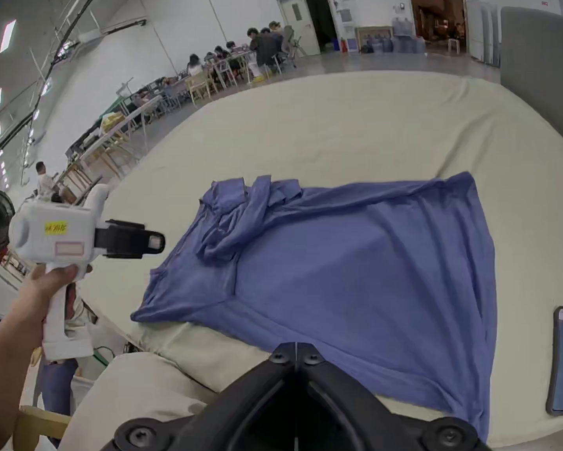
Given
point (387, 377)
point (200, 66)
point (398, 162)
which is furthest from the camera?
point (200, 66)

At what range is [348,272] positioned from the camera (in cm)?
28.1

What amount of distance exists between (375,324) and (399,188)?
23.6 centimetres

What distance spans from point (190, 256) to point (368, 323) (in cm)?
32.0

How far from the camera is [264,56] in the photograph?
3.764 meters

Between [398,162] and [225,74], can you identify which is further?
[225,74]

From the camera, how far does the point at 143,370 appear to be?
0.751 ft

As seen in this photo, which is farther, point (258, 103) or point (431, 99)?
point (258, 103)

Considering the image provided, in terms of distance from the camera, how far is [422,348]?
18.5 cm

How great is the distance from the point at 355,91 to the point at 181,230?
2.661 feet

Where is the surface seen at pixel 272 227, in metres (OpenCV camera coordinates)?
(-0.015, 0.004, 0.380)

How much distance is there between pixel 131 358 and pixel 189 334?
0.344 ft

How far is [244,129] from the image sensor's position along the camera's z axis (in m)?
0.771

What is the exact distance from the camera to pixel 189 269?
365 mm

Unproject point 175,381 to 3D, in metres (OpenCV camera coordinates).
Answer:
(-0.150, 0.206, 0.231)

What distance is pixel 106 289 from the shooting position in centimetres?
44.4

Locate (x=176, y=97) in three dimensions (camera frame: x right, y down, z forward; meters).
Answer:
(-2.990, -3.698, 5.328)

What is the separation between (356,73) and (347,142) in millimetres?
836

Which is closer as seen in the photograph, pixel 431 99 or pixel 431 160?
pixel 431 160

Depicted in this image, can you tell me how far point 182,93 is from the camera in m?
5.265

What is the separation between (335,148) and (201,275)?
1.304 feet

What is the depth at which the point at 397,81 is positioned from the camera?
77.1 centimetres

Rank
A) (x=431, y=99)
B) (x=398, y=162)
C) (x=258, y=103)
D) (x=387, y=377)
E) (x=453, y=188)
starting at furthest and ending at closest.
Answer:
(x=258, y=103)
(x=431, y=99)
(x=398, y=162)
(x=453, y=188)
(x=387, y=377)
